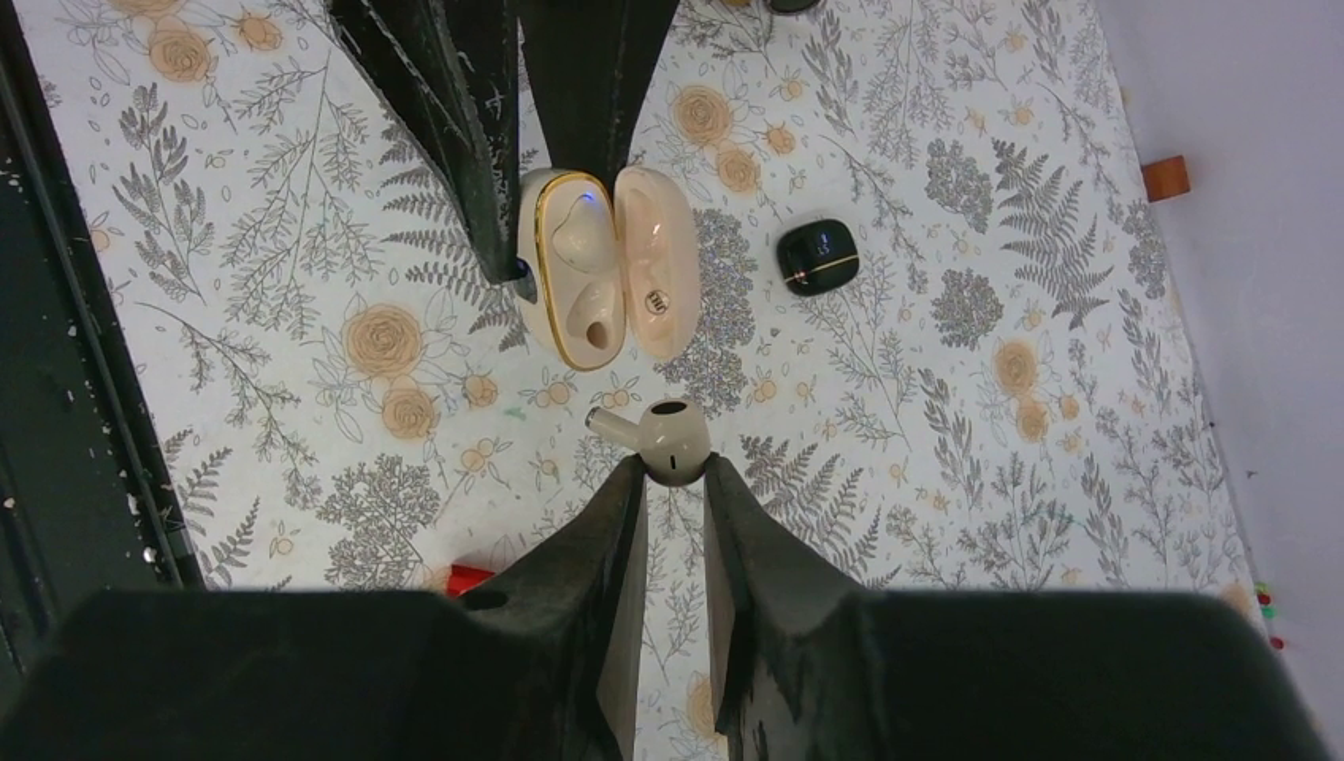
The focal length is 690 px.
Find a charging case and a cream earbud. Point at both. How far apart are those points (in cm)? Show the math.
Charging case: at (609, 254), depth ≈ 17.6 cm
Cream earbud: at (669, 436), depth ≈ 13.9 cm
Gap in the image plane ≈ 4.7 cm
Depth gap = 17.6 - 13.9 = 3.7 cm
Distance = √(gap in the image plane² + depth gap²) = √(4.7² + 3.7²) = 6.0 cm
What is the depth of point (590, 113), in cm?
17.7
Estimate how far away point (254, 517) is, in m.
0.345
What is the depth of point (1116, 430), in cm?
52.8
